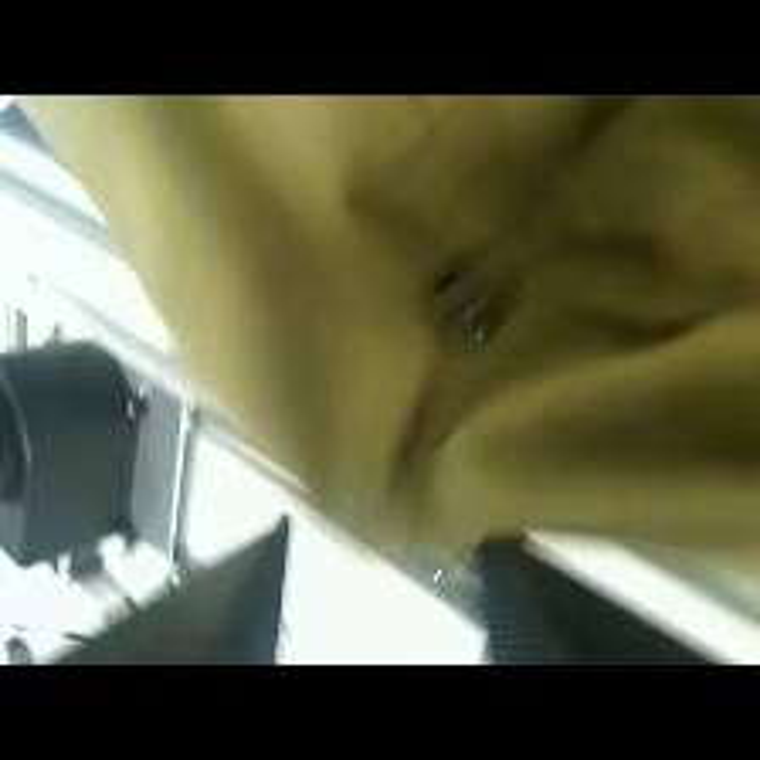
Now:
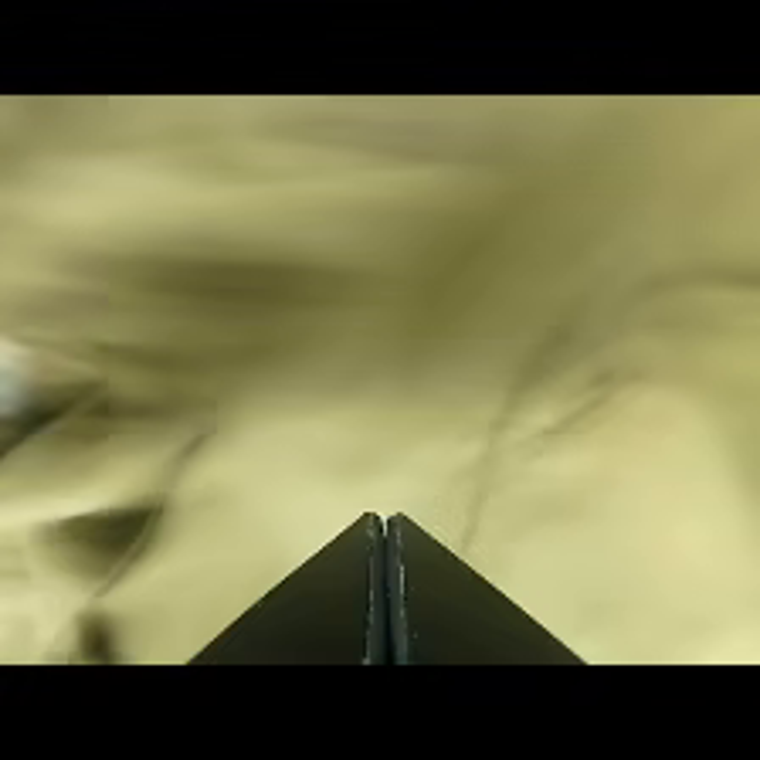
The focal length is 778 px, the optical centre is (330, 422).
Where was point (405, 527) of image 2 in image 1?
on the gripper
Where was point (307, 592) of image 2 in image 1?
on the gripper
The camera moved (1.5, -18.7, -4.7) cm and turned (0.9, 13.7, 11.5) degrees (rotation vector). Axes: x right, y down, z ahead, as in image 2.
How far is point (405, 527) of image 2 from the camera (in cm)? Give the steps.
Match in image 1: it moves with the camera, so can't triangulate
Depth ~ 15.5 cm
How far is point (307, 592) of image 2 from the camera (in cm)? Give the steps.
Match in image 1: it moves with the camera, so can't triangulate
Depth ~ 12.2 cm
